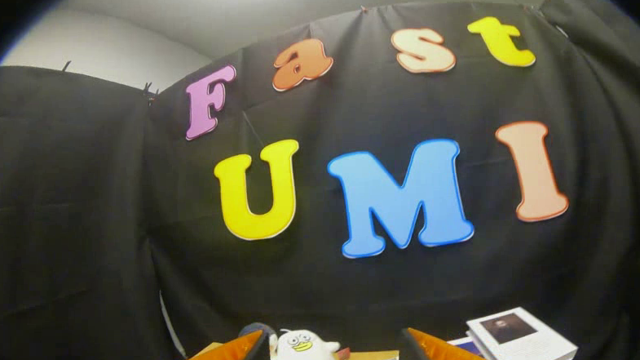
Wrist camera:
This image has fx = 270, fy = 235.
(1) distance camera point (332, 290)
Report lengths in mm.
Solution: Looks like 696 mm.
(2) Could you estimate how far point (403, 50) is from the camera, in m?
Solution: The depth is 0.742 m.
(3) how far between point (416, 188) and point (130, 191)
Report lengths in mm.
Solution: I'd say 1177 mm.
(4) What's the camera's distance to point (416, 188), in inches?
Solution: Approximately 25.4 in.
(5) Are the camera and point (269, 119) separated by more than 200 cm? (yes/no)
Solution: No
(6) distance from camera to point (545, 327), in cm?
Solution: Maybe 32.9 cm.
